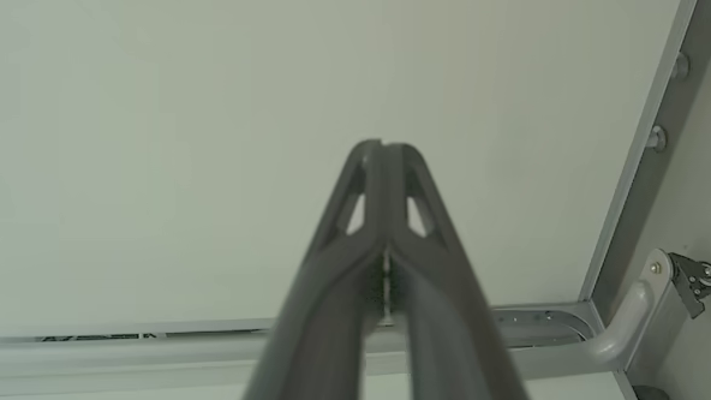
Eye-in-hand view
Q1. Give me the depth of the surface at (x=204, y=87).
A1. The surface at (x=204, y=87) sits about 66.2 cm away.

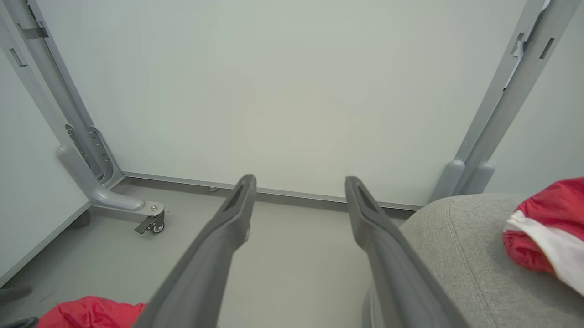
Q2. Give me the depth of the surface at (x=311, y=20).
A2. The surface at (x=311, y=20) sits about 39.8 cm away.

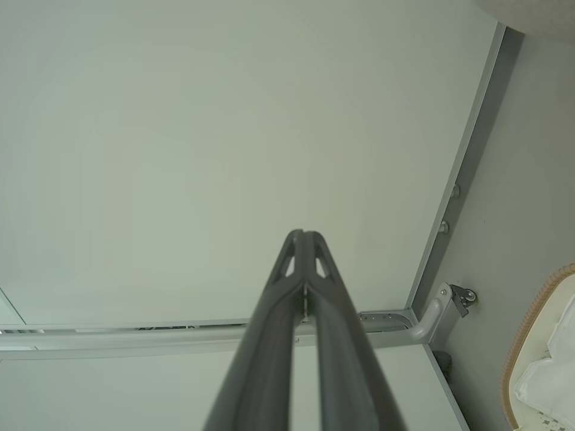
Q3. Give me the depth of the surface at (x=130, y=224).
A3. The surface at (x=130, y=224) sits about 67.9 cm away.

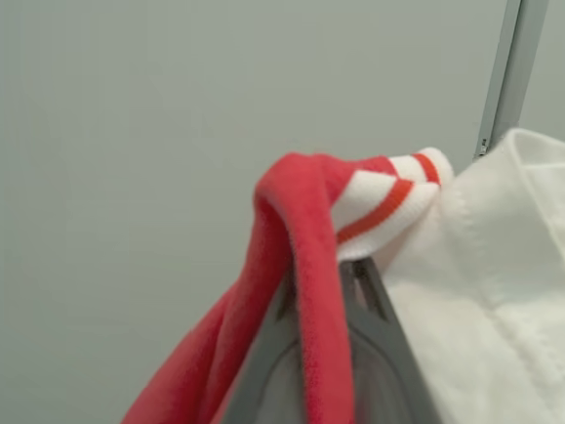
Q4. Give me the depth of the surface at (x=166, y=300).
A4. The surface at (x=166, y=300) sits about 60.0 cm away.

